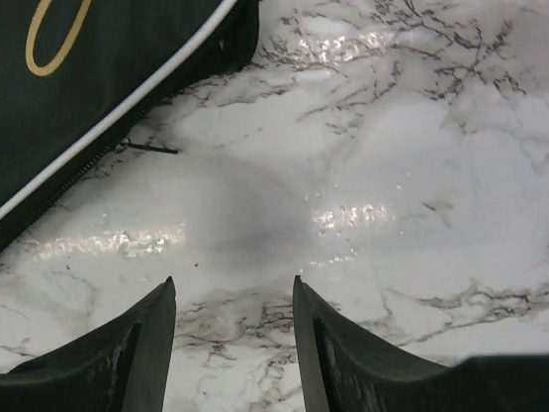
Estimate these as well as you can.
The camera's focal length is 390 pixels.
With respect to the fingers, the bag @ (43, 83) is located on the left.
For the fingertips to be even with the bag @ (43, 83), the arm must advance 53 millimeters.
